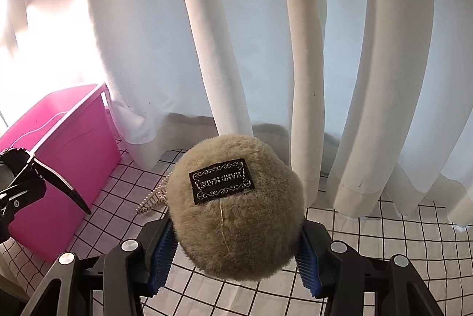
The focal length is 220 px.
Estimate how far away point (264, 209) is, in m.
0.085
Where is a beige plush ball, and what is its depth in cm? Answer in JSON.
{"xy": [241, 235], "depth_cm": 8.1}
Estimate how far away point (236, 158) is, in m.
0.096
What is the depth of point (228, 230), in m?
0.082
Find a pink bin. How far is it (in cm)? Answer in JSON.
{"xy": [66, 130], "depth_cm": 29.2}
